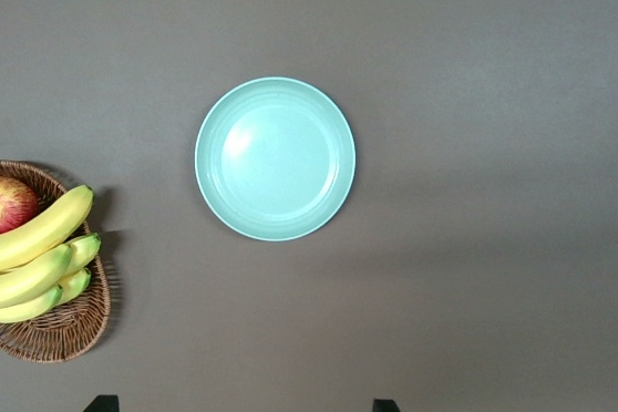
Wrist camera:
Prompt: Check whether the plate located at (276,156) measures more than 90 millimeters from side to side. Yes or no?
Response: Yes

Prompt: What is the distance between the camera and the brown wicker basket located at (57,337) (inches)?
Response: I'd estimate 23.9 inches.

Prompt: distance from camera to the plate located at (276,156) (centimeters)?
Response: 54.7 centimeters.

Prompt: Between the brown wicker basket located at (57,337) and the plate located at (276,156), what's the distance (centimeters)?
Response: Around 39.8 centimeters, point to point.

